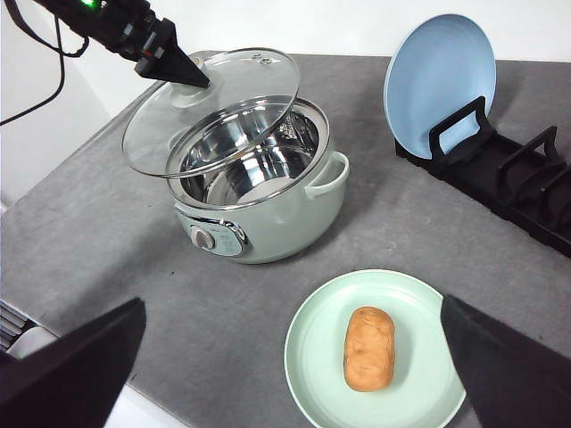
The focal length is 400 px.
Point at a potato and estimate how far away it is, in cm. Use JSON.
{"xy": [369, 339], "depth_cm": 41.7}
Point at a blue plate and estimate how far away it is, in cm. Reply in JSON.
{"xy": [442, 66], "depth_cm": 59.7}
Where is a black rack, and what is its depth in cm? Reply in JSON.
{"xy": [522, 183], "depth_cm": 53.0}
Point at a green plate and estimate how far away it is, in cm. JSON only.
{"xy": [425, 394], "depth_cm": 41.6}
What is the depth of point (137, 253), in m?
0.67
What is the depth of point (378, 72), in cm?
84.8
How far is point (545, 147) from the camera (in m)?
0.54
